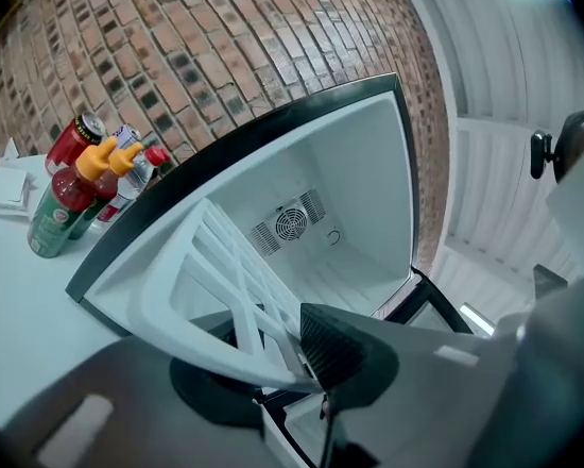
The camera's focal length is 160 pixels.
Question: Range to point (288, 181)?
(1) 17.1 cm
(2) 8.5 cm
(3) 34.4 cm
Answer: 3

Question: Which is more close to camera, point (373, 195) or point (226, 178)?
(1) point (226, 178)
(2) point (373, 195)
Answer: 1

Question: What distance separates point (188, 124) from the camera?
(1) 62.8 cm
(2) 30.7 cm
(3) 21.5 cm
(4) 43.9 cm
Answer: 2

Question: Roughly how far is point (156, 117) from point (282, 264) in the actual scene?
(1) 32.3 cm
(2) 51.3 cm
Answer: 2

Question: I need to know if point (152, 193) is closer than 15 cm to the camera.
(1) No
(2) Yes
Answer: 2

Question: Guess how far point (282, 264) is from the lens.
(1) 26.2 cm
(2) 43.2 cm
Answer: 2

